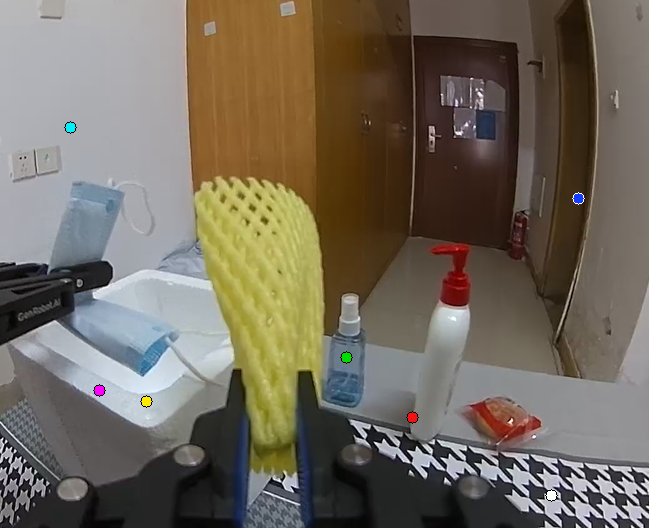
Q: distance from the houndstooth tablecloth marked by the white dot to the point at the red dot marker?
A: 187mm.
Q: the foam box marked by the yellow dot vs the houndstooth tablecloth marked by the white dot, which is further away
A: The houndstooth tablecloth.
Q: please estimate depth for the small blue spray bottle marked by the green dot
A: 406mm.
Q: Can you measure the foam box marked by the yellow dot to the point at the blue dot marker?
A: 2804mm.
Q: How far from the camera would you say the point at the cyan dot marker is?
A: 982mm.
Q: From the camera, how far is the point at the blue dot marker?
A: 2199mm.
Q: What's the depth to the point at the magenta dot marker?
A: 179mm.
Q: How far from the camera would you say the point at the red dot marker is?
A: 400mm.
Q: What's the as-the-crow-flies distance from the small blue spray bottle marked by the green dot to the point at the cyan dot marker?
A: 1152mm.
